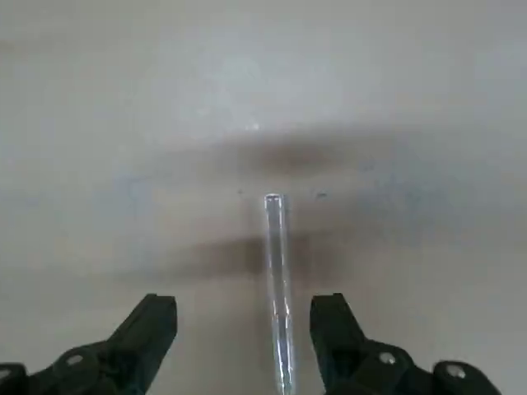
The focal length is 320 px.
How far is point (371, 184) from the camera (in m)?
0.24
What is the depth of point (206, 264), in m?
0.26
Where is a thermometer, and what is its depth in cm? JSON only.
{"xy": [278, 288], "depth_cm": 25.7}
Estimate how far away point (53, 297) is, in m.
0.27
